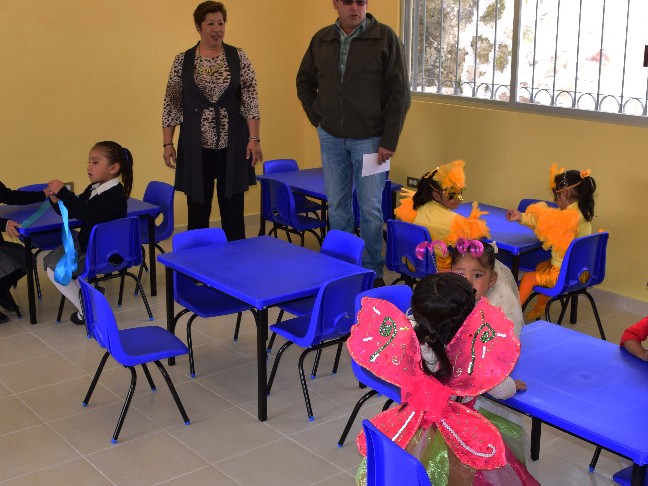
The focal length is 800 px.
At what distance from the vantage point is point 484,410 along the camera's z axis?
8.96ft

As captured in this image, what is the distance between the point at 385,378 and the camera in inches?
94.2

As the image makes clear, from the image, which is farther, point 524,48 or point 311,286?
point 524,48

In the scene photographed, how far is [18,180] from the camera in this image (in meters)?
5.87

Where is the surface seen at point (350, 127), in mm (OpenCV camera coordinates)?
(167, -739, 5039)

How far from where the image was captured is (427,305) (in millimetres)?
2409

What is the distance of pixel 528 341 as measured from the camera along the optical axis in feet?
9.70

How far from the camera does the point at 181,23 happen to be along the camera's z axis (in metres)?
6.43

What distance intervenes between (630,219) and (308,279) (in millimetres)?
2471

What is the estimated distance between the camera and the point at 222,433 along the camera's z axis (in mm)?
3643

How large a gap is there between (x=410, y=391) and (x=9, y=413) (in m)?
2.23

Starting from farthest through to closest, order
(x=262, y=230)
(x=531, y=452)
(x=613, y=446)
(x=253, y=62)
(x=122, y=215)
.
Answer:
(x=253, y=62) > (x=262, y=230) > (x=122, y=215) > (x=531, y=452) > (x=613, y=446)

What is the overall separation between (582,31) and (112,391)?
3.73 m

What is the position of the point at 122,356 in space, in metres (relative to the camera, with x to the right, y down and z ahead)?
(-0.85, 0.48, 3.42)

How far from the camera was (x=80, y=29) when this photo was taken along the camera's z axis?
5.94m

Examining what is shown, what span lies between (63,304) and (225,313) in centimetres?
155

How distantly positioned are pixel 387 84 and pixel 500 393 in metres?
2.97

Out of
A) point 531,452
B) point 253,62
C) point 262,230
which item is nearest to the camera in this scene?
point 531,452

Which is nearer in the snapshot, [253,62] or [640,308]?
[640,308]

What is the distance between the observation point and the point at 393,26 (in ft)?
20.7

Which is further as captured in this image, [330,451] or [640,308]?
[640,308]

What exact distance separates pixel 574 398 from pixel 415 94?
4259mm

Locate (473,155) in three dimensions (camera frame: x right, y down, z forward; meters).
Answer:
(1.12, -0.66, 5.94)
